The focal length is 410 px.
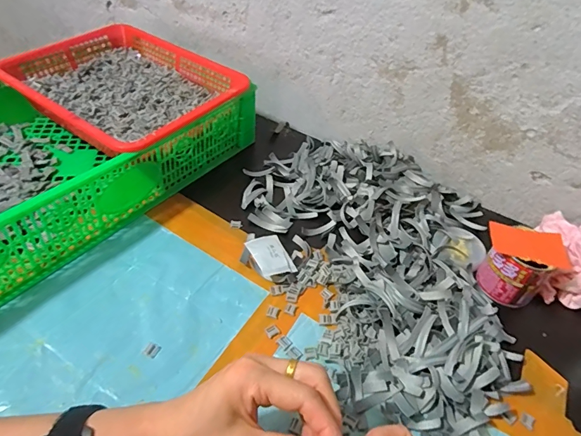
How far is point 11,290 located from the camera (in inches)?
16.73

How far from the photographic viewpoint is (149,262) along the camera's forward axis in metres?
0.471

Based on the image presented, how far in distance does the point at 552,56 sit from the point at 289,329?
42.6 cm

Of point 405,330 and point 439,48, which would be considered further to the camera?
point 439,48

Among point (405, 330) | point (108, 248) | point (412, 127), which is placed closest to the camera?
point (405, 330)

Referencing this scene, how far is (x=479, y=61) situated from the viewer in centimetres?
49.7

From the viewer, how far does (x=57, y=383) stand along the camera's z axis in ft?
1.205

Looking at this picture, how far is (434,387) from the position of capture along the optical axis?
38.2cm

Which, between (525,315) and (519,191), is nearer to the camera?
(525,315)

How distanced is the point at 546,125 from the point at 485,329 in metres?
0.272

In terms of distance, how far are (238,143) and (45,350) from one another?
0.378 metres

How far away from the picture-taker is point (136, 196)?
0.513m

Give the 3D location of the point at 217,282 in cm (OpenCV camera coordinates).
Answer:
(-8.2, 7.1, 46.0)

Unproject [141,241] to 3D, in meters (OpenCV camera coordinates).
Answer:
(-0.179, 0.027, 0.492)

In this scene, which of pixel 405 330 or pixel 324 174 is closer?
pixel 405 330

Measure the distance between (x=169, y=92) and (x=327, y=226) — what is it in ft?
1.051

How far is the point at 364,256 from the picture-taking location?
0.504 m

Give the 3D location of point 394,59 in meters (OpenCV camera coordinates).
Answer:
(0.145, -0.221, 0.556)

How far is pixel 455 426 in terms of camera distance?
14.56 inches

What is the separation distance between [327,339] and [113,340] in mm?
211

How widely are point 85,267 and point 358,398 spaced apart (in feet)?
1.049

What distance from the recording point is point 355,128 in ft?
2.120

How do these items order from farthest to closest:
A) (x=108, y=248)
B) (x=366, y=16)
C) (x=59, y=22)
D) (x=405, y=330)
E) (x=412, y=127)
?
(x=59, y=22) > (x=412, y=127) > (x=366, y=16) > (x=108, y=248) > (x=405, y=330)
